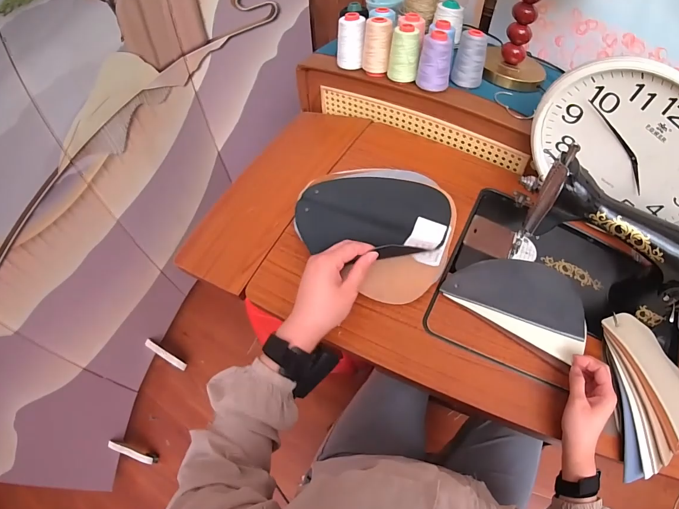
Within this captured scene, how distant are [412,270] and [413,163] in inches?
8.79

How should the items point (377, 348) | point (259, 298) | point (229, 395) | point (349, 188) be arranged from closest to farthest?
point (229, 395), point (377, 348), point (259, 298), point (349, 188)

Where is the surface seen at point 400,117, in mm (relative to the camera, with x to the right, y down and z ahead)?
(107, -264, 655)

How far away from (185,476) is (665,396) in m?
0.60

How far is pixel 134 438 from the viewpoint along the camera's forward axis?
106.4cm

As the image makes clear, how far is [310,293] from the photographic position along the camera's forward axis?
39.4 cm

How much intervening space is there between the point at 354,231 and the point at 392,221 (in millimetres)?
55

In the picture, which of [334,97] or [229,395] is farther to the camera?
[334,97]

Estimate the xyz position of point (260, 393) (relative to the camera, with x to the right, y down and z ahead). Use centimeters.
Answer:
(-8.6, 14.0, 35.4)

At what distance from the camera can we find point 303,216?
0.53 meters

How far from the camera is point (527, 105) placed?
0.55 metres

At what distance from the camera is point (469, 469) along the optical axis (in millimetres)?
527

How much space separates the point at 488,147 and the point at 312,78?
0.37m

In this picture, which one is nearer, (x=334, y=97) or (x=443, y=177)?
(x=443, y=177)

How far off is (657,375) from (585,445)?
16.4 cm

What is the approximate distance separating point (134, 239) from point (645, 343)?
1218 millimetres

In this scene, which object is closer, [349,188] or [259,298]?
[259,298]

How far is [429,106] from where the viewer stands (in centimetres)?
59.8

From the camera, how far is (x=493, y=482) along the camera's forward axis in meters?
0.50

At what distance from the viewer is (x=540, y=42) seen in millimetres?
614

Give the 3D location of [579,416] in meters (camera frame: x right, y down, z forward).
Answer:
(0.269, 0.183, 0.319)

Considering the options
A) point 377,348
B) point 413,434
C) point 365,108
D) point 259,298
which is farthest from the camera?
point 365,108

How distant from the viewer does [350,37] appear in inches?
22.35
